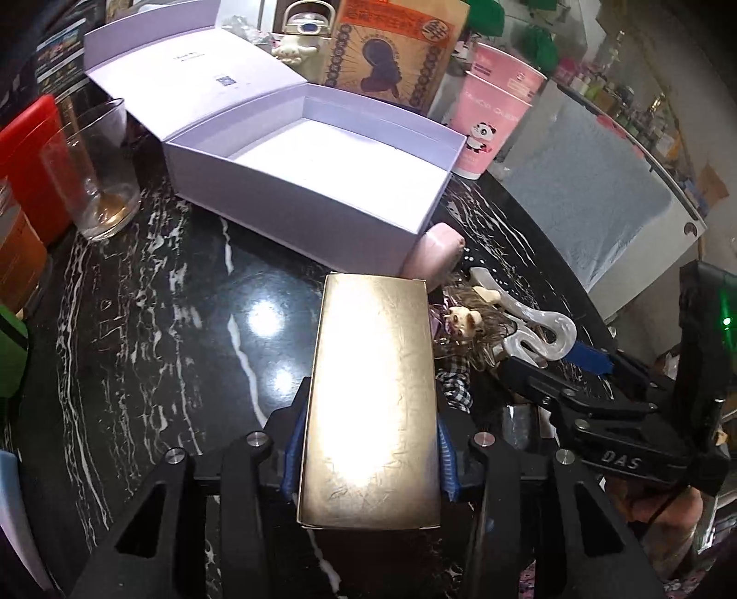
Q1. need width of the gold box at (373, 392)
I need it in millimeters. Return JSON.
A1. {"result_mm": 43}

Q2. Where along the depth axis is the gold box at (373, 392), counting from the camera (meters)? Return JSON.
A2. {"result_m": 0.092}

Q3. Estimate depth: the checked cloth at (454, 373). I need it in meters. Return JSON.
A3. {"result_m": 0.152}

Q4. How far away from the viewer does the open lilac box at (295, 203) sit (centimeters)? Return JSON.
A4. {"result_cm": 16.3}

